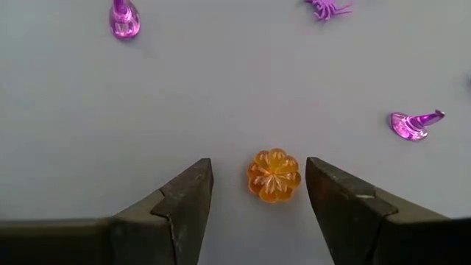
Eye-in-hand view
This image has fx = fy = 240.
The along-axis distance from the fingertips to the purple spider at (x=326, y=14) works out to 6.5cm.
The lateral shift required before the jaws line up with the purple spider at (x=326, y=14) is 4.6cm right.
From the hand camera's perspective, the purple spider at (x=326, y=14) is offset from the gripper centerline by 7.2cm up.
